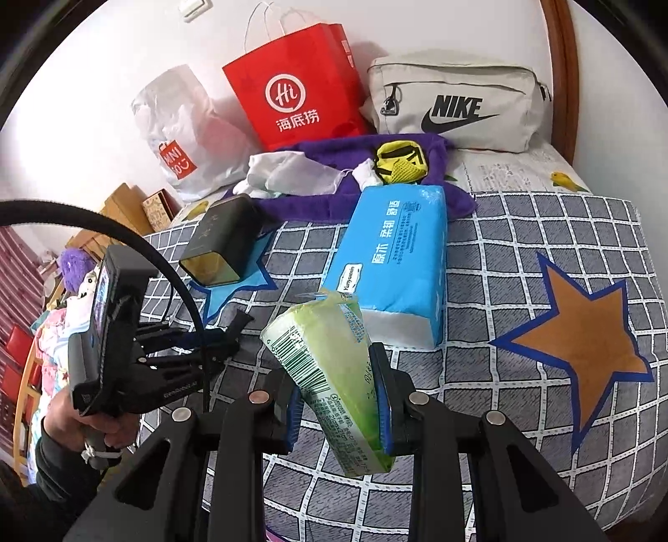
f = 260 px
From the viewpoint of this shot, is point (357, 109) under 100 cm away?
yep
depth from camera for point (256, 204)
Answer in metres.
approximately 0.356 m
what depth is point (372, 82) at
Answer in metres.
approximately 0.371 m
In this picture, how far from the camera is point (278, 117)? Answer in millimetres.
approximately 434 mm
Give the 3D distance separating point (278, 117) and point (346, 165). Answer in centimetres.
approximately 18.9 cm
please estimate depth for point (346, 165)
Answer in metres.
approximately 0.421 m
